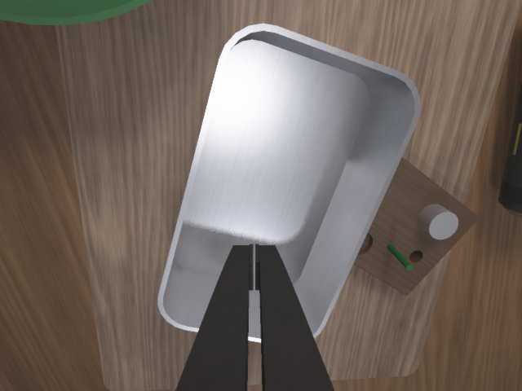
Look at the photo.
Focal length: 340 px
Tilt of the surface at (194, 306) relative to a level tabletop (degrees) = 90
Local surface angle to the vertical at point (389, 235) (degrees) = 90
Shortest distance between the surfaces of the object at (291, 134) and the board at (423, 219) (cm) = 0.4
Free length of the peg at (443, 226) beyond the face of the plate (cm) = 1.5
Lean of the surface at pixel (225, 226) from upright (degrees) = 90
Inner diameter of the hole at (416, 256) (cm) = 1.1
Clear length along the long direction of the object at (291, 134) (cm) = 16.7
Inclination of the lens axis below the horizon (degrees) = 68
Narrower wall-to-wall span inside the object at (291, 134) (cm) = 9.8
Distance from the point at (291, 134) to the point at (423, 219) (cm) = 11.1
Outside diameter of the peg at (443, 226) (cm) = 2.1
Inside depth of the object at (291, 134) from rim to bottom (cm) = 5.6
